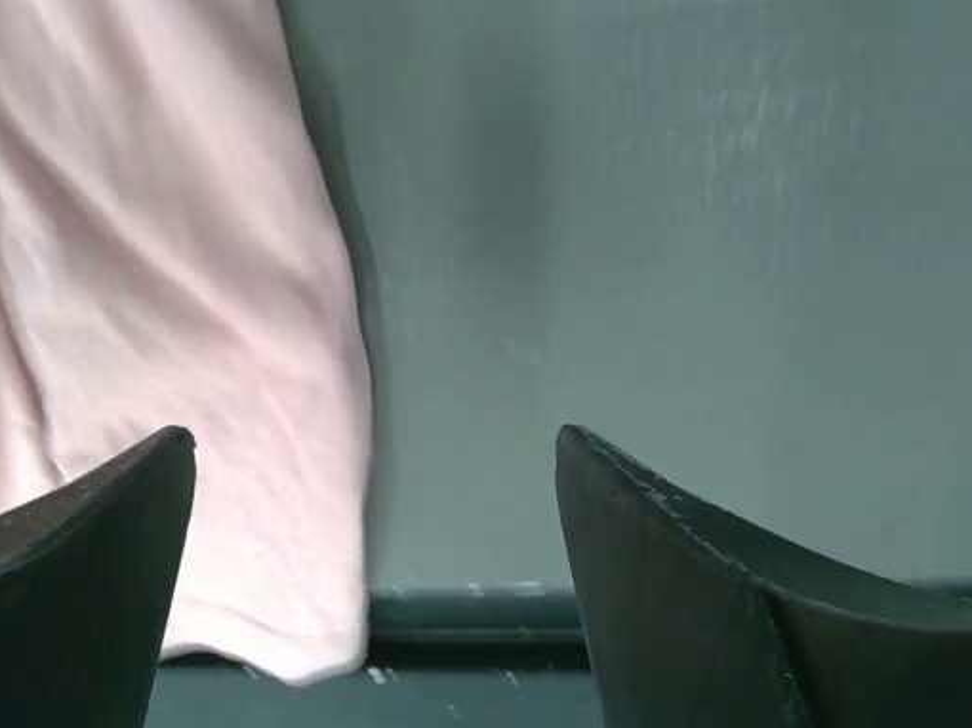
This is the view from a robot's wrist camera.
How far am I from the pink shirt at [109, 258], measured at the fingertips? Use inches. 4.7
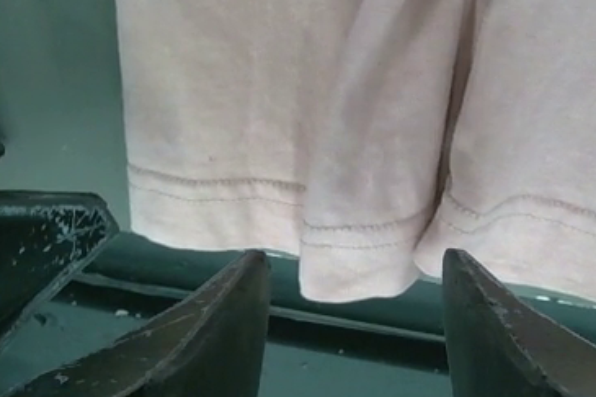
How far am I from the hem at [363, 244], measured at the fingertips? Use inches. 1.4
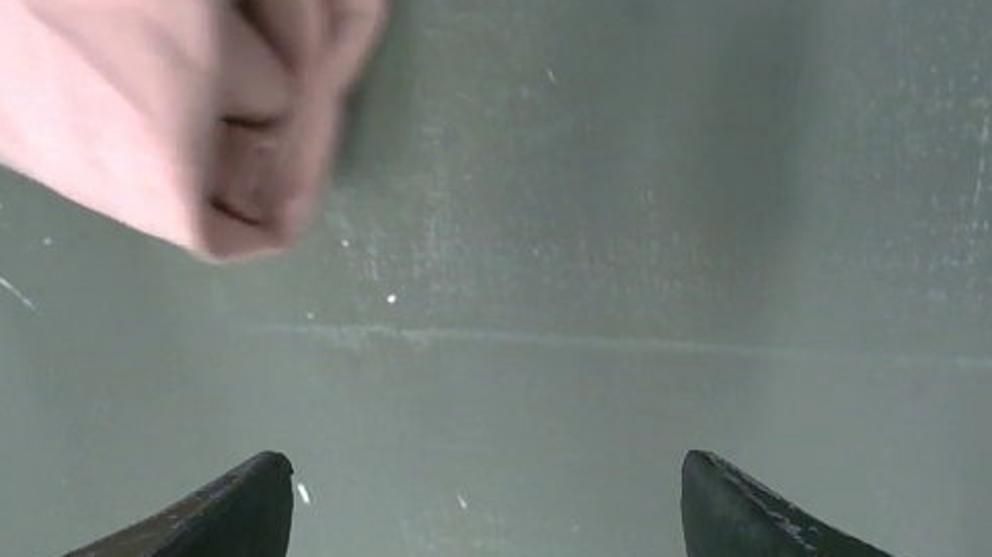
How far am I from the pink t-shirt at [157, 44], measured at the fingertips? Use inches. 4.4
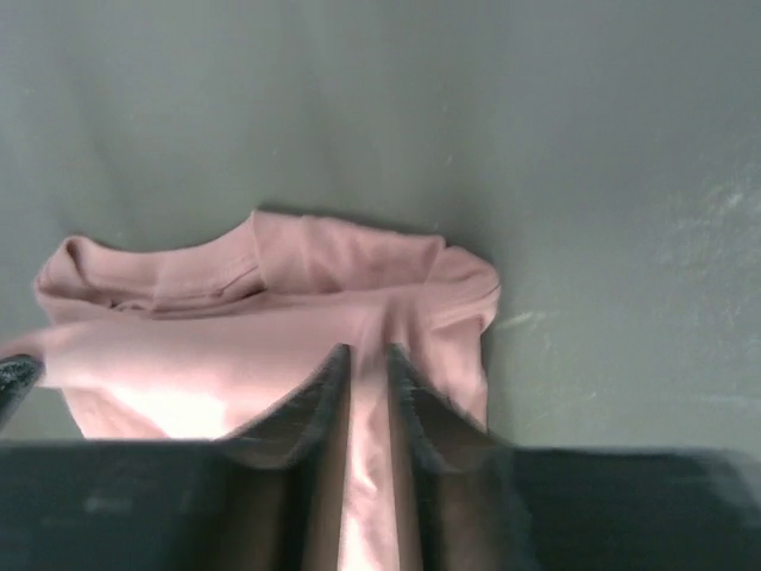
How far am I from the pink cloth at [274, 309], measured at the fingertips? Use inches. 3.0
